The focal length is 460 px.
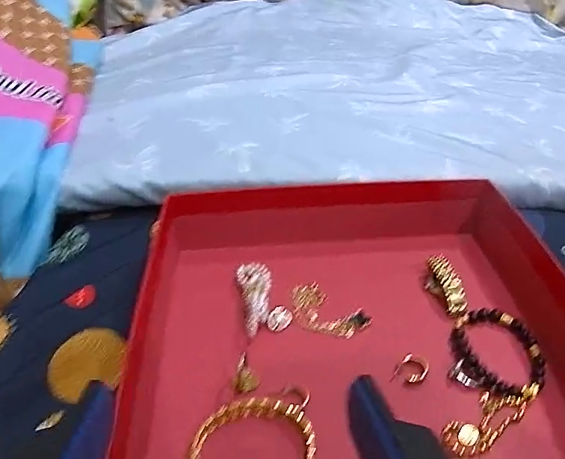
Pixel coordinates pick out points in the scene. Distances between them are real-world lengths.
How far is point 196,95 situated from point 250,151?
0.161m

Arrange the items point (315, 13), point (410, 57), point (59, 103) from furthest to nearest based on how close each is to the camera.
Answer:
1. point (315, 13)
2. point (410, 57)
3. point (59, 103)

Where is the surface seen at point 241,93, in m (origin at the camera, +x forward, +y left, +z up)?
(0.516, 0.045, 0.159)

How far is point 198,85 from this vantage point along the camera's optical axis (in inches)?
21.32

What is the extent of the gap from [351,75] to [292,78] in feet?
0.269

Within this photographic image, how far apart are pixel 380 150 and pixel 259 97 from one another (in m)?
0.171

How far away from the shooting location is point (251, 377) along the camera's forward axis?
23.9 cm

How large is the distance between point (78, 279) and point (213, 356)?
13.1cm

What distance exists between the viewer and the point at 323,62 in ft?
2.084

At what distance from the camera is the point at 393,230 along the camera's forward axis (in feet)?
1.115

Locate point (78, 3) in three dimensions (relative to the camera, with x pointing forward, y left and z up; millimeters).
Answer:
(751, 378, 449)

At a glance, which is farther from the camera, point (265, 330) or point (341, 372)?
point (265, 330)

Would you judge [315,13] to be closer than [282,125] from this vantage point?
No

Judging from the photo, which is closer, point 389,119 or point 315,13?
point 389,119

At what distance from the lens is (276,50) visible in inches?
27.93

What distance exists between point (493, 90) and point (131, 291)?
0.534 m

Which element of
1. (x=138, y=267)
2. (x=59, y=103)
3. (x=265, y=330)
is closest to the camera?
(x=265, y=330)

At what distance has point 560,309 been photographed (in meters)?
0.234

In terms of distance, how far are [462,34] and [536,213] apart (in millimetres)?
638

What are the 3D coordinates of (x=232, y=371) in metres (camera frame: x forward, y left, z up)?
(0.245, 0.027, -0.079)

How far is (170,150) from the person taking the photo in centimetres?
39.9

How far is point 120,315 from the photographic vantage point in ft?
0.922

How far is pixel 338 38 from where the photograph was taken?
0.790 m
